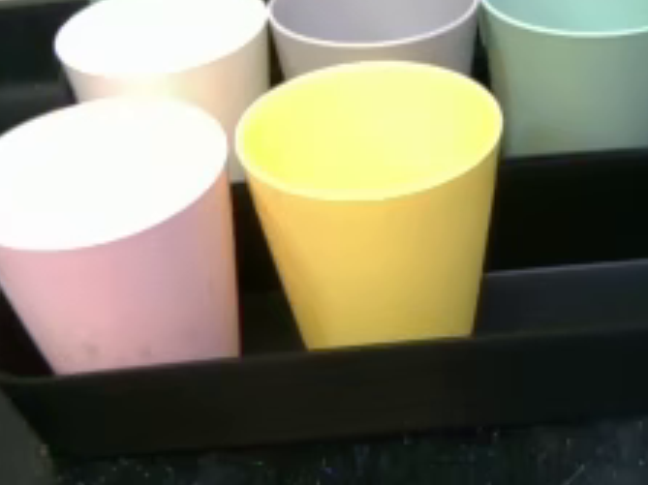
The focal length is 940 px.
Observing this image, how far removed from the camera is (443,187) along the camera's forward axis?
0.240 m

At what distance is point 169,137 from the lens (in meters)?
0.283

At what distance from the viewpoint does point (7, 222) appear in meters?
0.262

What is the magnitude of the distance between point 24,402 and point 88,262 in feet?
0.181

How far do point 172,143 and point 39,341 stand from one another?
0.226ft

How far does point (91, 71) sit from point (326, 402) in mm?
134

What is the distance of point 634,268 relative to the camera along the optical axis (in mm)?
330

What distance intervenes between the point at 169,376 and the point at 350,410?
0.053m

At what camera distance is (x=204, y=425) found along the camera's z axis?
10.85 inches

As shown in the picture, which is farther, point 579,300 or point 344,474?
point 579,300

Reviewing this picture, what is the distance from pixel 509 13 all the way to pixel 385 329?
0.148m

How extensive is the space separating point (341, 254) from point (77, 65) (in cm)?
12.5

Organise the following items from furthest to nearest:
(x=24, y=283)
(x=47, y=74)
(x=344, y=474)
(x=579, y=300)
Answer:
(x=47, y=74)
(x=579, y=300)
(x=344, y=474)
(x=24, y=283)

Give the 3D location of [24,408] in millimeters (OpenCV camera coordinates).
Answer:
(-85, 47, 270)

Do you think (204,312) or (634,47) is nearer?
(204,312)

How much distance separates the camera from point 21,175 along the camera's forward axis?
0.885 ft

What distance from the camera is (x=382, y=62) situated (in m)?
0.291

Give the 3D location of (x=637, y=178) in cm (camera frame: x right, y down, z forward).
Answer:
(10.6, -2.1, 31.3)

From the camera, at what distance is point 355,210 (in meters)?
0.239

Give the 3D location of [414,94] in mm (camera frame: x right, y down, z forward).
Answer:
(28, -45, 290)

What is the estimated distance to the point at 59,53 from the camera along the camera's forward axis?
1.092ft

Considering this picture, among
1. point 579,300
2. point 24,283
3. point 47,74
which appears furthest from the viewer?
point 47,74

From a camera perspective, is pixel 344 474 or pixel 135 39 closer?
pixel 344 474
